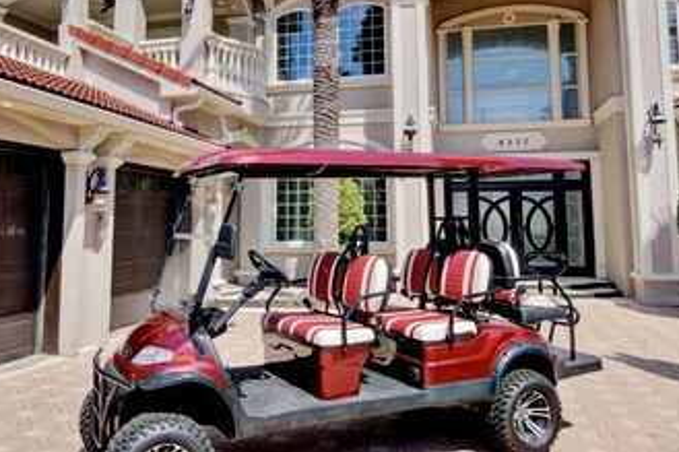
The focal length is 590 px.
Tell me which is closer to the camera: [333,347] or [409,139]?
[333,347]

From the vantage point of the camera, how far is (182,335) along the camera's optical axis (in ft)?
13.2

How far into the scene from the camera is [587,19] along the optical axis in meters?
14.7

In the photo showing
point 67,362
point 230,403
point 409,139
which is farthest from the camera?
point 409,139

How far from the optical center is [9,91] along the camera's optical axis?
567 centimetres

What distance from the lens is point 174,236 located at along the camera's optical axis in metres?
4.57

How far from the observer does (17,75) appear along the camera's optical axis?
5.98 m

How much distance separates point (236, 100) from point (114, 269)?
523 centimetres

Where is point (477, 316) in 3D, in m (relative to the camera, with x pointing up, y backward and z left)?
(-0.78, -5.44, -1.21)

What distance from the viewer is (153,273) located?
1082cm

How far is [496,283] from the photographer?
18.9 ft

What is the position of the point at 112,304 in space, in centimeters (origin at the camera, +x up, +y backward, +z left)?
(-123, -936, 366)

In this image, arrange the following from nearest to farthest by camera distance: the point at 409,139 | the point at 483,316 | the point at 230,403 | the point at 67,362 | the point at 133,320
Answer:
the point at 230,403 → the point at 483,316 → the point at 67,362 → the point at 133,320 → the point at 409,139

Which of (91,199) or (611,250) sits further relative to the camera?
(611,250)

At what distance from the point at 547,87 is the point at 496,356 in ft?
38.5

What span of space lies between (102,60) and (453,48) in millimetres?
9224

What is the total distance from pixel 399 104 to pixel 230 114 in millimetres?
3901

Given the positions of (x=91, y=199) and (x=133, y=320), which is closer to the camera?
(x=91, y=199)

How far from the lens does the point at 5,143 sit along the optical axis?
6788 mm

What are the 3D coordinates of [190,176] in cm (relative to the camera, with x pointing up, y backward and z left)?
(40, -460, 119)

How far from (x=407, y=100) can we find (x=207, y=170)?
9.83m

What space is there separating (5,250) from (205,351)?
4499mm

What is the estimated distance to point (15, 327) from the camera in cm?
736
